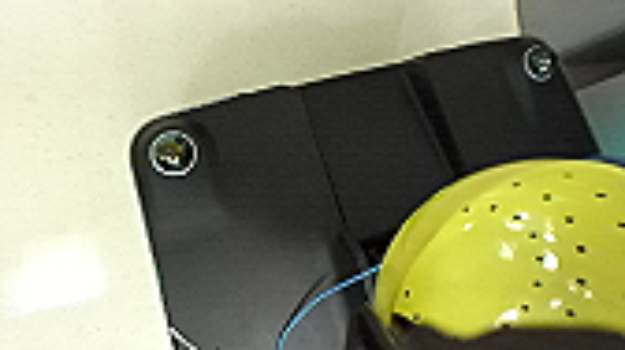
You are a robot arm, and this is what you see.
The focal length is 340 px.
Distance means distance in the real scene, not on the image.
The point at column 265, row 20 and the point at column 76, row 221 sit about fifty-seven centimetres from each other.
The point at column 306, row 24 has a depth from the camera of seventy-seven centimetres.
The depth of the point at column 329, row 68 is seventy-six centimetres.
